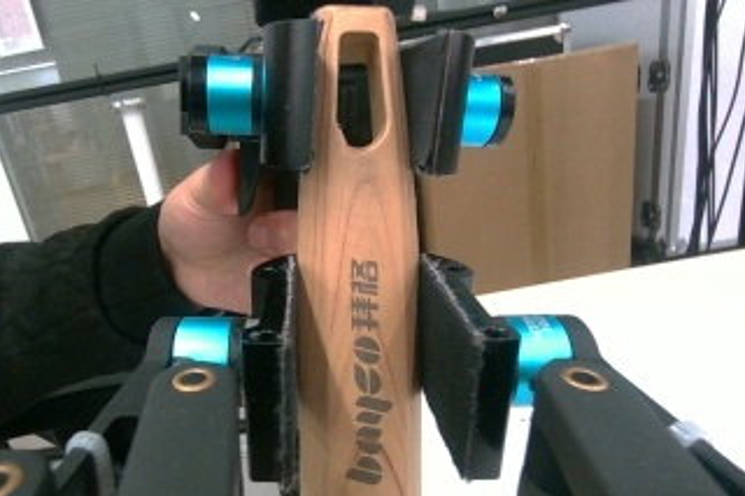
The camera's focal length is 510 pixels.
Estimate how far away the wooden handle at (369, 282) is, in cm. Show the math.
True size ≈ 2.1 cm
Opposite edges: (300, 283), (414, 282)
Apparent size = sqrt((414 - 300)^2 + (283 - 282)^2) = 114 px
Distance = focal length * true size / apparent size = 510 * 2.1 / 114 = 9.4 cm
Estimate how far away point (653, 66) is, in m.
1.864
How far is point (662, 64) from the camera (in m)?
1.834
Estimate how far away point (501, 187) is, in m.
1.786
